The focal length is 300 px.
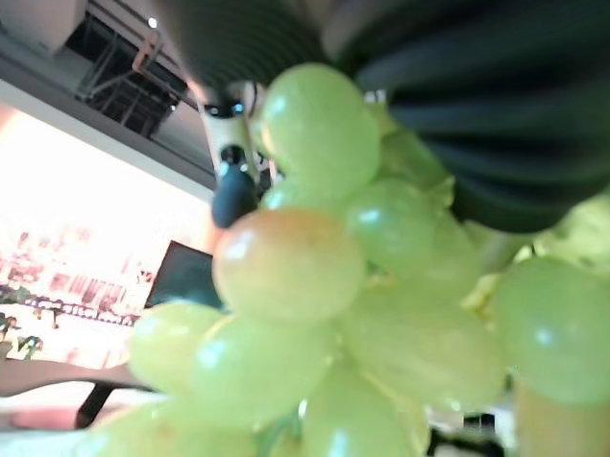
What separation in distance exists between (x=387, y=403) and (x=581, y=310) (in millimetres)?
38

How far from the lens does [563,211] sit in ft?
0.17

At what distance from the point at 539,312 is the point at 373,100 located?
0.163ft

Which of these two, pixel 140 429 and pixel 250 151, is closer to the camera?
pixel 140 429

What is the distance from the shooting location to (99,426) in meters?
0.06

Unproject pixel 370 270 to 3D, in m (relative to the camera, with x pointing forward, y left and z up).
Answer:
(0.057, -0.013, -0.008)

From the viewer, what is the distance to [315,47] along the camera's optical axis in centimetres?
5.2

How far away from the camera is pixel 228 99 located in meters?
0.10

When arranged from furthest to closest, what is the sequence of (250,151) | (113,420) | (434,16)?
(250,151)
(113,420)
(434,16)

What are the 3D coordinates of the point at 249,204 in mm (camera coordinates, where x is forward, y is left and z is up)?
(141, 26, 11)

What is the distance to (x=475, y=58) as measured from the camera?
0.129 ft

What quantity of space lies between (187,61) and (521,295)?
0.269 ft

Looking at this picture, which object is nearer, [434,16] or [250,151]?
[434,16]

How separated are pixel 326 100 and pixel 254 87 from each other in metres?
0.02

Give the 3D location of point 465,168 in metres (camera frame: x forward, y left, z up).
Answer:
(0.051, -0.027, 0.010)

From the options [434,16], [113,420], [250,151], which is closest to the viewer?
[434,16]

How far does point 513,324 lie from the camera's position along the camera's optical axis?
0.182 ft

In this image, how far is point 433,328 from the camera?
0.05 meters

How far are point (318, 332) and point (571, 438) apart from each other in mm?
60

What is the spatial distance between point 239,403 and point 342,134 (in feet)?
0.17

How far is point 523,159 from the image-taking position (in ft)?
0.15

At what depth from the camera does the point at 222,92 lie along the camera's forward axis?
2.77 inches

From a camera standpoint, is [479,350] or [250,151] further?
[250,151]
